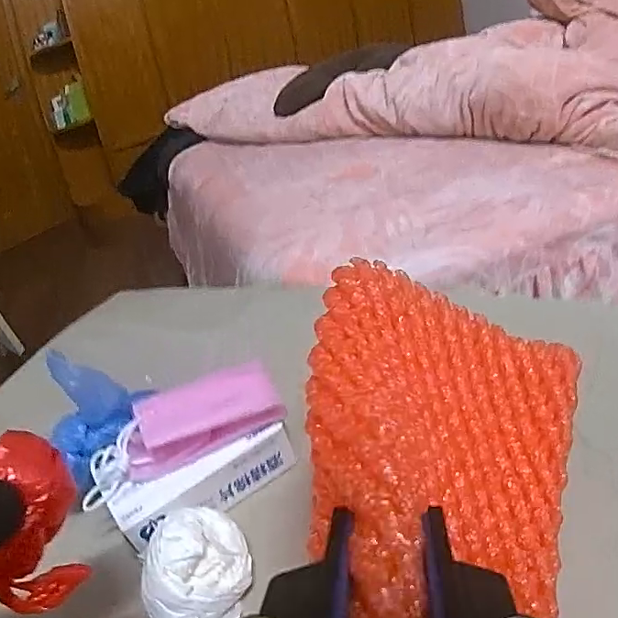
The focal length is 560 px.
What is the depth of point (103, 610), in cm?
24.5
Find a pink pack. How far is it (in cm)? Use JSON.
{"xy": [224, 406], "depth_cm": 27.8}
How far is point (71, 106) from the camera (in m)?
2.43
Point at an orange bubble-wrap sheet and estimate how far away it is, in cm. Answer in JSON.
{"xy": [427, 406], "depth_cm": 15.2}
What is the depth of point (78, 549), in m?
0.28
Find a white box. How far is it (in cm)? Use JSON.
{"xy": [254, 460], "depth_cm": 28.7}
